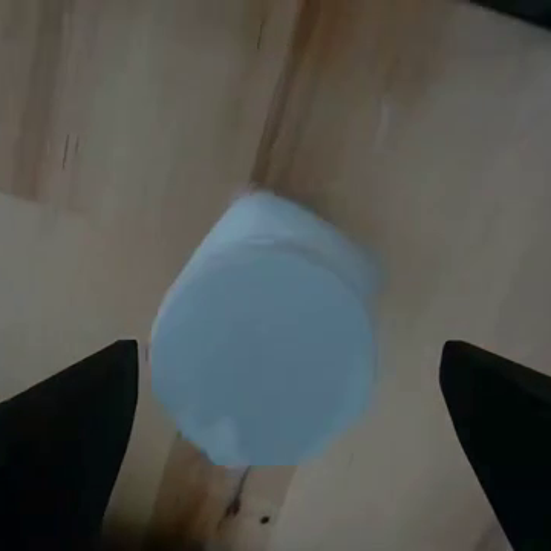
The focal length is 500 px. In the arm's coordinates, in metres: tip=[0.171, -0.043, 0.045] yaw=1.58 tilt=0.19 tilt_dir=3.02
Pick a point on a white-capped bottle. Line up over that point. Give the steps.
White-capped bottle: at (260, 365)
Where the gripper would land: (298, 366)
Offset right in the image ~ -0.009 m
Offset up in the image ~ 0.008 m
Image right, in the arm's axes = (cos(yaw), sin(yaw)) = (cos(1.58), sin(1.58)) = (-0.009, 1.000)
Image up, in the arm's axes = (-sin(yaw), cos(yaw)) = (-1.000, -0.009)
Move = offset right * image right + offset up * image up = -0.009 * (-0.009, 1.000) + 0.008 * (-1.000, -0.009) = (-0.008, -0.009) m
Target = tip + move = (0.171, -0.043) + (-0.008, -0.009) = (0.163, -0.052) m
Length of the move = sqrt((-0.008)**2 + (-0.009)**2) = 0.012 m
Lined up to begin with (within 0.02 m)? 0.012 < 0.02, so yes
